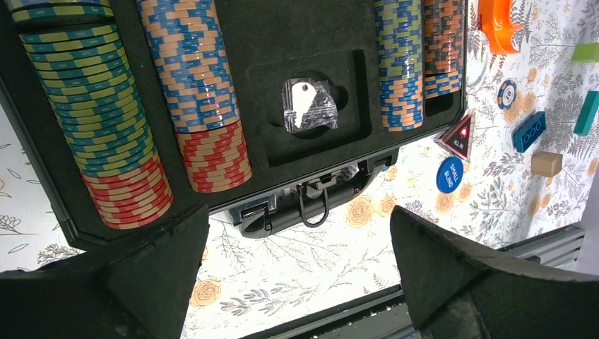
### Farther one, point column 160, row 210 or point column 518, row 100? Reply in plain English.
It's point column 518, row 100.

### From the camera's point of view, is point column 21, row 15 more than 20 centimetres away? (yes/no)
no

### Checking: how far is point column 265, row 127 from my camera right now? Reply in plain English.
21.1 centimetres or so.

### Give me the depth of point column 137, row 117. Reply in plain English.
It's 15.7 centimetres away.

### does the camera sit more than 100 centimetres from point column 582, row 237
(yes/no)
no

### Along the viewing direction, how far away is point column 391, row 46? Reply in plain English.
Close to 22.2 centimetres.

